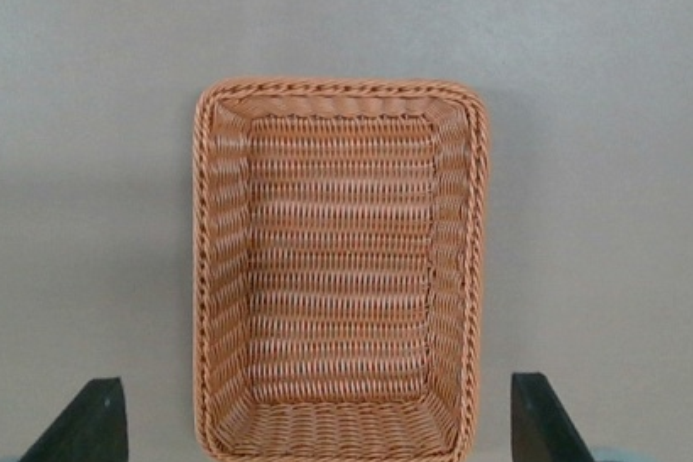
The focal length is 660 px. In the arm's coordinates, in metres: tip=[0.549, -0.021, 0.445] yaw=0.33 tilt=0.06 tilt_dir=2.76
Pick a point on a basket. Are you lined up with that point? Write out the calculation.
Basket: pixel (342, 188)
Where the gripper would land: (367, 176)
Error right in the image ≈ -0.023 m
Error up in the image ≈ -0.012 m
Image right, in the arm's axes = (cos(yaw), sin(yaw)) = (cos(0.33), sin(0.33)) = (0.946, 0.324)
Image up, in the arm's axes = (-sin(yaw), cos(yaw)) = (-0.324, 0.946)
Move = error right × image right + error up × image up = -0.023 × (0.946, 0.324) + (-0.012) × (-0.324, 0.946) = (-0.018, -0.019) m
New position = tip + move = (0.549, -0.021) + (-0.018, -0.019) = (0.531, -0.040) m
Length of the move = √((-0.018)² + (-0.019)²) = 0.026 m
Lined up (within 0.02 m)? 0.026 ≥ 0.02, so no
